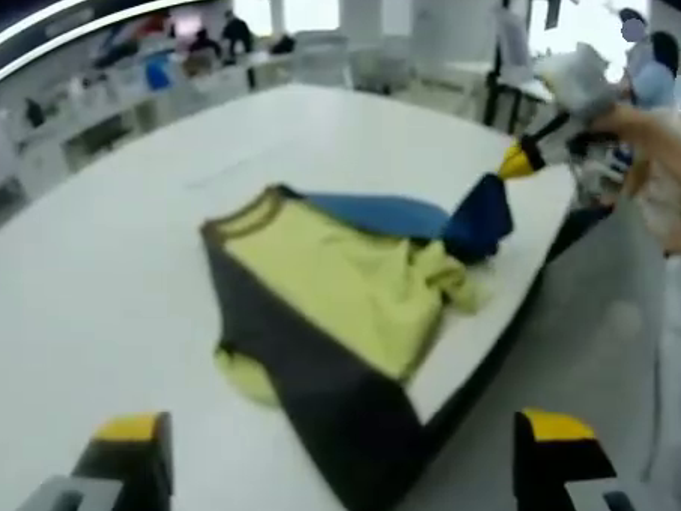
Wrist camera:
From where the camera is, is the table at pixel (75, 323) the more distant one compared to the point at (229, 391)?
Yep
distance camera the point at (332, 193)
20.7 inches
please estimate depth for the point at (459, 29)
135.0 inches
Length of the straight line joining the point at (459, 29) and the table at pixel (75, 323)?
194.9 inches
